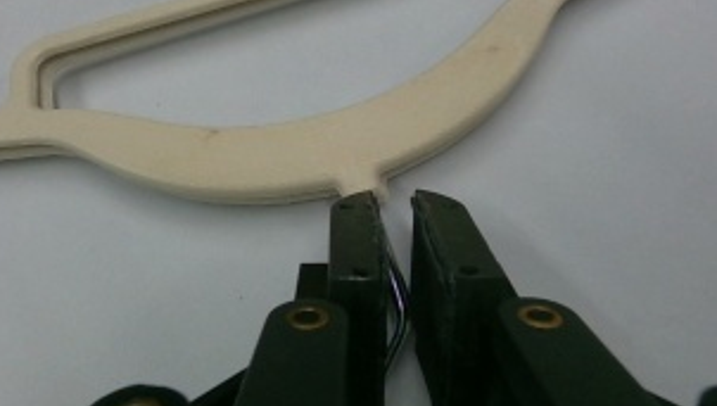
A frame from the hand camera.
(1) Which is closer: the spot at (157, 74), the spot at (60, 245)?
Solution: the spot at (60, 245)
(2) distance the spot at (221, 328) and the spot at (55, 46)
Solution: around 9.7 cm
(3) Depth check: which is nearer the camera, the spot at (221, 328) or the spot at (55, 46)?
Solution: the spot at (221, 328)
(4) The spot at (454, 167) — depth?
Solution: around 12.1 cm
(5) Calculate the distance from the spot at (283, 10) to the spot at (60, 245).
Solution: around 8.7 cm
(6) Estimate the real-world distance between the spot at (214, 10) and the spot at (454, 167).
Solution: around 8.5 cm
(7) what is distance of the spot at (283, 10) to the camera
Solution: around 15.0 cm
